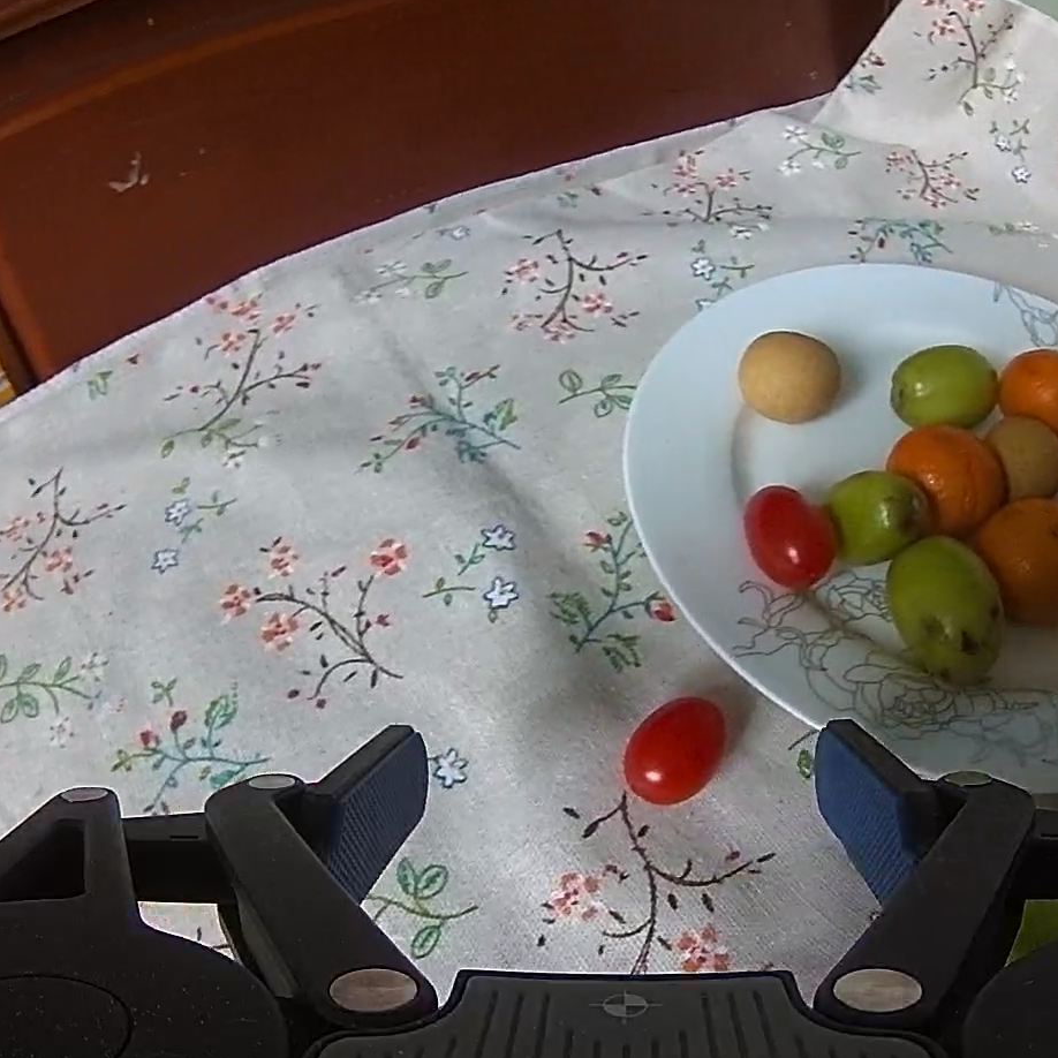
in this photo, which way does the red tomato seen at (x=673, y=753) have to slide to end up at the floral cloth seen at (x=334, y=503): right or left? Left
Does the red tomato seen at (x=673, y=753) measure narrower than 2 inches? Yes or no? Yes
Direction in the image for moving the red tomato seen at (x=673, y=753) to the floral cloth seen at (x=334, y=503)? Answer up or down. Up
